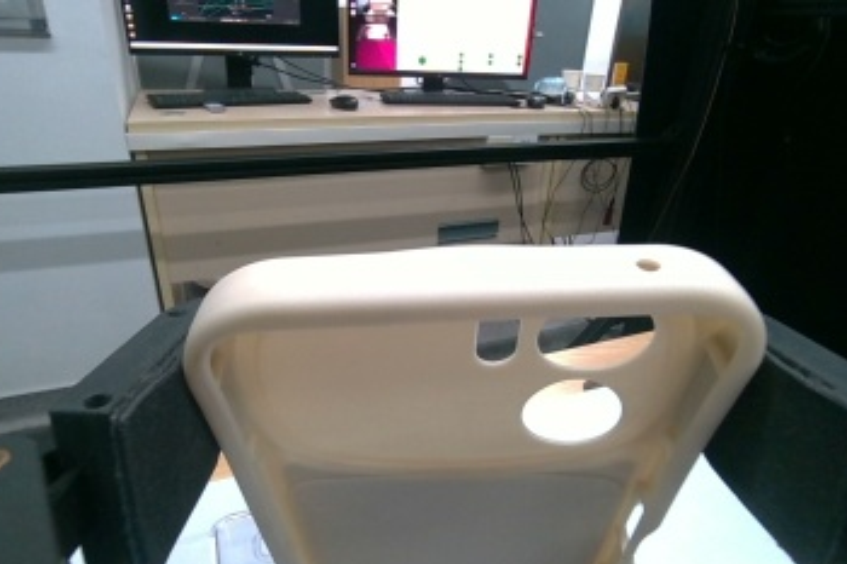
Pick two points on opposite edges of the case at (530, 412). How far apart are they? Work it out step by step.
True size ~ 7.6 cm
Endpoints: (204, 412), (727, 412)
Size in the image = 727 - 204 = 523 px
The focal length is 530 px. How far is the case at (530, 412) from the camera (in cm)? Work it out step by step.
Depth = focal length * true size / size in the image = 530 * 7.6 / 523 = 7.7 cm
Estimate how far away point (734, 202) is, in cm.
143.8
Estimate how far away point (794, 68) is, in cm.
125.6
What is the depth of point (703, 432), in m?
0.078
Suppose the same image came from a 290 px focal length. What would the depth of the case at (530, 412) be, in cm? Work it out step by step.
Depth = focal length * true size / size in the image = 290 * 7.6 / 523 = 4.2 cm
